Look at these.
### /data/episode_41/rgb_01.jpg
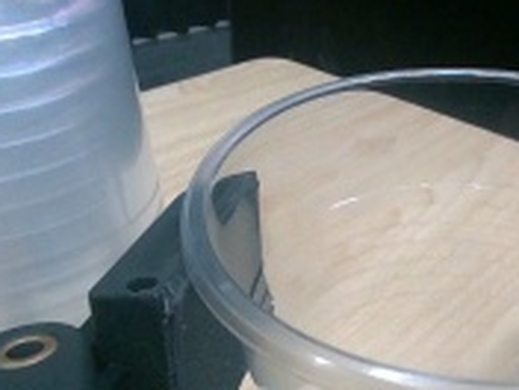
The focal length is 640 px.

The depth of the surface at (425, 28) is 99.0cm.
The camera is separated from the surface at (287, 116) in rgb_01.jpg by 10.7cm.
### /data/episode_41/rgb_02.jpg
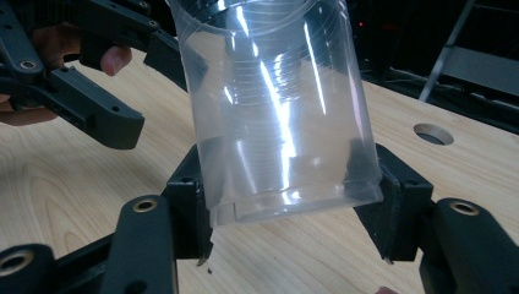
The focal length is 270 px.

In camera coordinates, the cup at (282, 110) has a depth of 6.9cm.
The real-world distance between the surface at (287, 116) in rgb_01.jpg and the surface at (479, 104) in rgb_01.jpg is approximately 4.2cm.
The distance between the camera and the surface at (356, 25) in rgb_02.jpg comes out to 183.3cm.
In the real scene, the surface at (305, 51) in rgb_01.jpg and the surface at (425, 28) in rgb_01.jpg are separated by 41.2cm, point to point.
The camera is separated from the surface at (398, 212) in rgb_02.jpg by 7.2cm.
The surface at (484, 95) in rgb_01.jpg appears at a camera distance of 12.0cm.
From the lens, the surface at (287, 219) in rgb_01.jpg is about 11.8cm away.
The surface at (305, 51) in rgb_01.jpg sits 136.7cm from the camera.
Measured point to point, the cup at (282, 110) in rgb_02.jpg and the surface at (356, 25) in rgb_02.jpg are 206.2cm apart.
